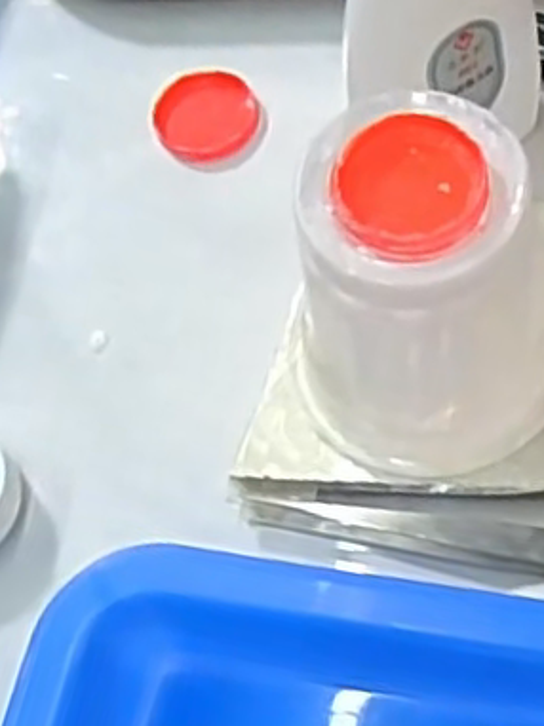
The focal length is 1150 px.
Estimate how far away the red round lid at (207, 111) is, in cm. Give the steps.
Edges: (151, 115), (263, 115)
Real span ~ 2.8 cm
Span in pixels = 263 - 151 = 112 px
Distance = focal length * real span / span in pixels = 1150 * 2.8 / 112 = 28.8 cm
